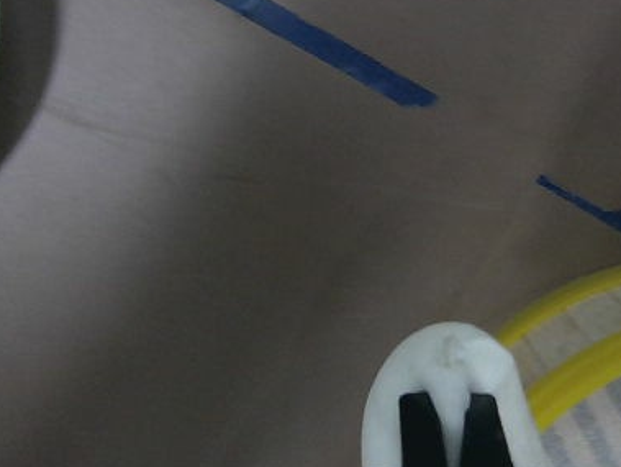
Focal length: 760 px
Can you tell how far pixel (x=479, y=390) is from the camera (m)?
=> About 0.168 metres.
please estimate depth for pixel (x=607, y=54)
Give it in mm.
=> That's 281 millimetres.
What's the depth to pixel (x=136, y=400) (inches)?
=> I'd estimate 12.5 inches.
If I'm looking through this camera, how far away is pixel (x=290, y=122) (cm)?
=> I'd say 29.1 centimetres.
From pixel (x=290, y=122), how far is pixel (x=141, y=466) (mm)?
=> Just about 153 millimetres.
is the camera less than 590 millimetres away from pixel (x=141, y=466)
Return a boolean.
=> true
